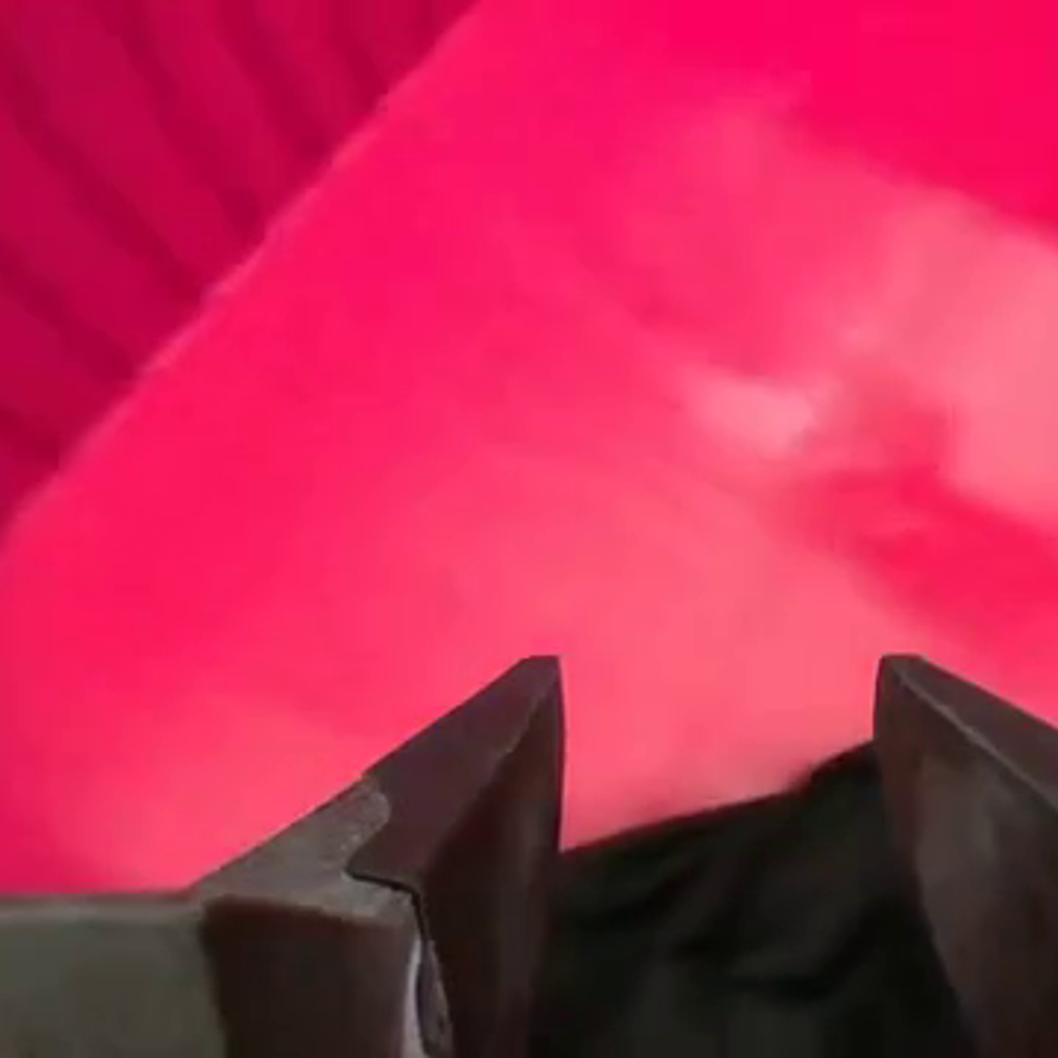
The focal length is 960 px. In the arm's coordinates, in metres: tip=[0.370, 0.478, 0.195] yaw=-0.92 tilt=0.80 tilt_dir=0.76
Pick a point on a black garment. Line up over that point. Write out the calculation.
Black garment: at (736, 897)
Where the gripper would land: (736, 849)
Error right in the image ~ -0.001 m
Error up in the image ~ -0.011 m
Image right, in the arm's axes = (cos(yaw), sin(yaw)) = (cos(-0.92), sin(-0.92)) = (0.606, -0.796)
Image up, in the arm's axes = (-sin(yaw), cos(yaw)) = (0.796, 0.606)
Move = error right * image right + error up * image up = -0.001 * (0.606, -0.796) + (-0.011) * (0.796, 0.606) = (-0.009, -0.006) m
Goal = tip + move = (0.370, 0.478) + (-0.009, -0.006) = (0.361, 0.472) m
Distance to move = sqrt((-0.009)**2 + (-0.006)**2) = 0.011 m
Lined up to begin with (within 0.02 m)? 0.011 < 0.02, so yes
